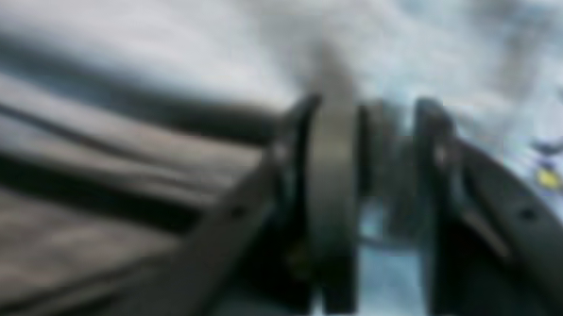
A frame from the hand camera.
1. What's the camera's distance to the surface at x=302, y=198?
9.6 centimetres.
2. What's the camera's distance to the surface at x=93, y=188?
13.4 centimetres.
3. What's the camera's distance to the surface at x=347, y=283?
9.7 centimetres.
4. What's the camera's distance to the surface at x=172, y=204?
13.4 centimetres.
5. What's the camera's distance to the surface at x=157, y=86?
13.4 centimetres.
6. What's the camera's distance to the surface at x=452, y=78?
14.1 centimetres.
